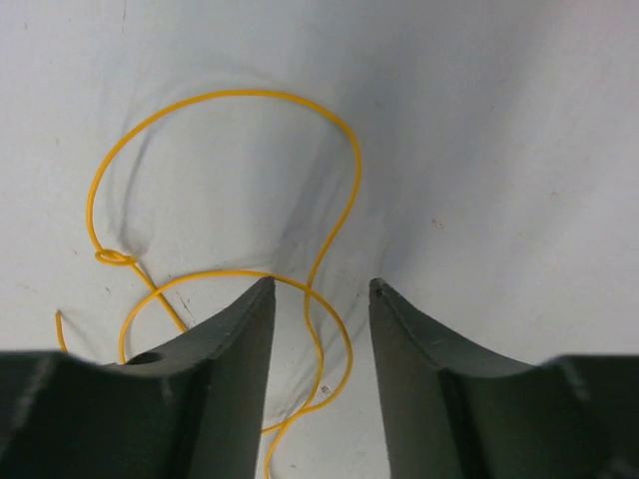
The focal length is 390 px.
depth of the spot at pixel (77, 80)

14.1 centimetres.

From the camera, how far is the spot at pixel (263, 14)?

13.1 centimetres.

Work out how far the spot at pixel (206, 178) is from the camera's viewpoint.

14.8 centimetres.

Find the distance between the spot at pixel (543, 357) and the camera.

15.9 centimetres.

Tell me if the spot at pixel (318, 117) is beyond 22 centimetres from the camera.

No.

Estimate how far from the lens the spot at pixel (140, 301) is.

16.5 centimetres.

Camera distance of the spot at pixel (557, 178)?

13.9 centimetres.

